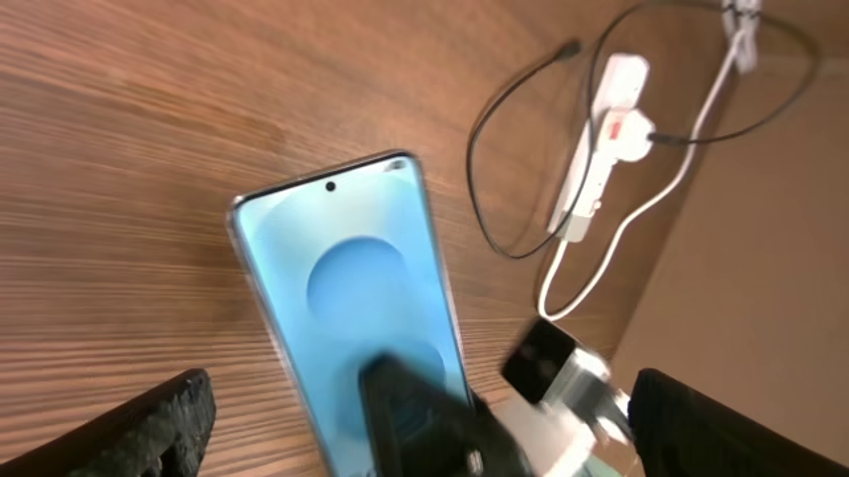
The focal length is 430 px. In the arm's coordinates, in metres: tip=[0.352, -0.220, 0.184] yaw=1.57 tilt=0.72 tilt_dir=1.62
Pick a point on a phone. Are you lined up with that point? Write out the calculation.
Phone: at (334, 237)
Spot straight below the gripper: (272, 263)
Error right in the picture: about 0.022 m
Error up in the picture: about 0.006 m
Picture right, in the arm's axes = (cos(yaw), sin(yaw)) = (cos(1.57), sin(1.57)) = (0.001, 1.000)
Picture up, in the arm's axes = (-sin(yaw), cos(yaw)) = (-1.000, 0.001)
Move = error right * picture right + error up * picture up = 0.022 * (0.001, 1.000) + 0.006 * (-1.000, 0.001) = (-0.006, 0.022) m
Goal = tip + move = (0.352, -0.220) + (-0.006, 0.022) = (0.346, -0.198) m
Distance to move = sqrt((-0.006)^2 + 0.022^2) = 0.023 m
Lined up (within 0.02 m)? 0.023 >= 0.02, so no
